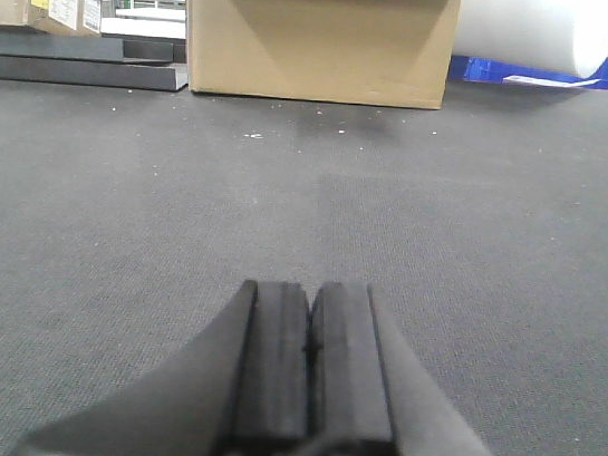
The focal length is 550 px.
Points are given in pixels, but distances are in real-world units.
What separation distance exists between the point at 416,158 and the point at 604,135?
15.16 inches

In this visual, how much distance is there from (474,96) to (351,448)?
44.50 inches

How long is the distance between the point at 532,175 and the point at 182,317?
19.13 inches

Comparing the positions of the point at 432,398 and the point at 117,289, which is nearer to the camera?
the point at 432,398

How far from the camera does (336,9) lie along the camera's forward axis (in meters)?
0.87

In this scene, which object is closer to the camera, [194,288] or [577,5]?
[194,288]

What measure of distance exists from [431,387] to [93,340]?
11.10 inches

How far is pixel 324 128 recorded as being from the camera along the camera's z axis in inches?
31.06

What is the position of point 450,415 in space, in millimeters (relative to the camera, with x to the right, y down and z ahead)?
(20, 25, 76)

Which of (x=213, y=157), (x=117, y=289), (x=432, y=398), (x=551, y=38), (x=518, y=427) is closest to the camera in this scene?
(x=432, y=398)

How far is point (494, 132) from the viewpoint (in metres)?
0.84

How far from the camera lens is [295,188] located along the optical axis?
0.57 meters

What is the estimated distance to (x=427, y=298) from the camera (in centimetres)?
39.5

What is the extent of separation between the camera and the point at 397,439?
0.07 m

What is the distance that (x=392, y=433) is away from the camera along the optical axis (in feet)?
0.23

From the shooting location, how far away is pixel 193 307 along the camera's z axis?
362 mm

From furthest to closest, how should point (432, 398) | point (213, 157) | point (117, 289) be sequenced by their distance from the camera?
point (213, 157) > point (117, 289) > point (432, 398)

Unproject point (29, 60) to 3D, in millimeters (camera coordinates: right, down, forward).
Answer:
(-452, -276, 900)

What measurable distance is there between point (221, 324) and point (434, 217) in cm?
45.2

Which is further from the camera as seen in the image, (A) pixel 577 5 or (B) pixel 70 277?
(A) pixel 577 5

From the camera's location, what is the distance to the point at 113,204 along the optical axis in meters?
0.50

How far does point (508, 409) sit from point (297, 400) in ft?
0.83

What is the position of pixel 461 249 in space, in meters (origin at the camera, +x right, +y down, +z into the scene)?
(0.133, 0.018, 0.470)
